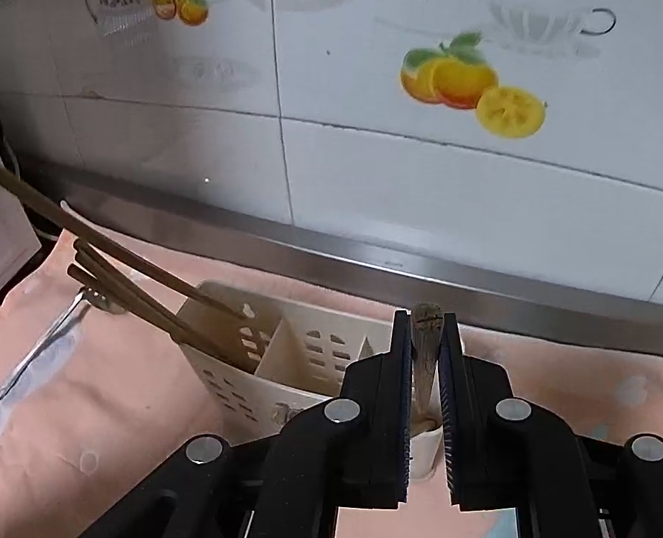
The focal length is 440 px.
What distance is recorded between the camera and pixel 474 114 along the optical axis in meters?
0.271

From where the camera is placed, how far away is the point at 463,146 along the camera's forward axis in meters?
0.293

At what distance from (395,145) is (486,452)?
27.2 cm

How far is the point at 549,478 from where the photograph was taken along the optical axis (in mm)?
60

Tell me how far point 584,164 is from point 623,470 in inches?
10.07

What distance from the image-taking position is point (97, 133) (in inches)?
18.20

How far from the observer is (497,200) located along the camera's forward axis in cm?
31.0

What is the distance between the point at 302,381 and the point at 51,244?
0.492 meters

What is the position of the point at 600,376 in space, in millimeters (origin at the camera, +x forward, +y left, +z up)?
(341, -237, -105)

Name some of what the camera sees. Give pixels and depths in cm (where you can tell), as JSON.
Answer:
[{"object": "peach towel", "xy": [119, 416], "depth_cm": 39.7}, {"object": "holder", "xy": [277, 366], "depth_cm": 33.0}, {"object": "steel spoon", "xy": [39, 352]}]

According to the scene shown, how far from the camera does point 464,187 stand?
0.314 meters

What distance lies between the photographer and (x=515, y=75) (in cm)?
24.0

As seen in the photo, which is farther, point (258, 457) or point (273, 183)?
point (273, 183)

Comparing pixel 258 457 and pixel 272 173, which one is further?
pixel 272 173

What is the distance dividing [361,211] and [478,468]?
0.314 m

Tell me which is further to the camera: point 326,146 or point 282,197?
point 282,197

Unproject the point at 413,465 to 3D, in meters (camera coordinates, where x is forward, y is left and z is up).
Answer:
(0.313, -0.056, -0.152)

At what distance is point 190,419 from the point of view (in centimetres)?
39.9
